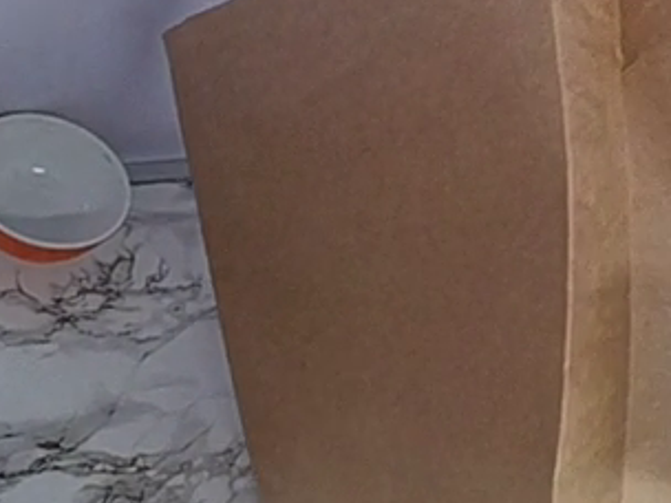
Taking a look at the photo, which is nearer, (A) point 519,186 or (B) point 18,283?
(A) point 519,186

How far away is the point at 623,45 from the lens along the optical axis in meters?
0.23

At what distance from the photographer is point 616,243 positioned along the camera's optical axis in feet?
0.74

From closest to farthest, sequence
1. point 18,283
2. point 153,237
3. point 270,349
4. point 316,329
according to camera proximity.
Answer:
point 316,329
point 270,349
point 18,283
point 153,237

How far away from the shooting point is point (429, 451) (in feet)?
0.81

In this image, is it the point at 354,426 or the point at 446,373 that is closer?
the point at 446,373

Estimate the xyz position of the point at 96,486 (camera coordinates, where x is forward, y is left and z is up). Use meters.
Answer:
(0.414, 0.142, -0.140)

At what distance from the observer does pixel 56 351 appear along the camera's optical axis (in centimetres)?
45.2

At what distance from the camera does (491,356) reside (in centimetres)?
22.1

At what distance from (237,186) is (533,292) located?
0.502ft

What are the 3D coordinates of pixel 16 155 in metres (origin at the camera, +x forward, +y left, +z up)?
(0.481, 0.219, 0.069)

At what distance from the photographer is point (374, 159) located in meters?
0.25

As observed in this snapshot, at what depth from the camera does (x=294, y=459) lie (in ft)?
1.08

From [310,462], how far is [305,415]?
0.88 inches

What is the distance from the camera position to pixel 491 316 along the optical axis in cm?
21.9

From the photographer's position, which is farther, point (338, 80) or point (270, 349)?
point (270, 349)

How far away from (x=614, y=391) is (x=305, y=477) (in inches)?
5.92

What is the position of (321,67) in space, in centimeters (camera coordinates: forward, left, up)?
(26.1, 0.4, 6.6)

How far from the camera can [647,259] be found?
0.23m

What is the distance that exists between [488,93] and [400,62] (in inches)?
1.38

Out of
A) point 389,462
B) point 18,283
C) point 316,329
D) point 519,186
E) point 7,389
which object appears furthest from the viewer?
point 18,283

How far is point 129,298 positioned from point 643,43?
15.33 inches

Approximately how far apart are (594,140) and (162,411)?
351mm
